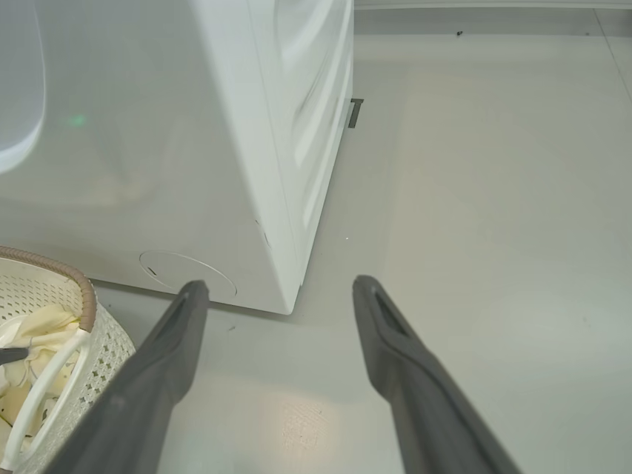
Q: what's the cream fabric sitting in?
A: It's inside the off-white basket with the brown-trimmed rim.
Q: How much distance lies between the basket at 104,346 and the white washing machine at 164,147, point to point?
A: The vector from the basket at 104,346 to the white washing machine at 164,147 has a length of 21.8 cm.
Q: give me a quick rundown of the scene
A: A white front-load style appliance, likely a washing machine, stands on a plain light grey floor. A woven-look basket with pale yellowish fabric in it is at the lower left. Two dark gripper fingers reach up from the bottom edge, and the floor on the right is mostly clear.
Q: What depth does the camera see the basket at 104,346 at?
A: The range from the camera to the basket at 104,346 is 32.3 cm.
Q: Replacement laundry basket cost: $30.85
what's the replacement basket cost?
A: $30.85
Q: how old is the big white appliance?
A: Can't tell from the photo.
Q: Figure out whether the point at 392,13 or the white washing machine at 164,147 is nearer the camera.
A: Of the two, the white washing machine at 164,147 and the point at 392,13, the one nearest the camera is the white washing machine at 164,147.
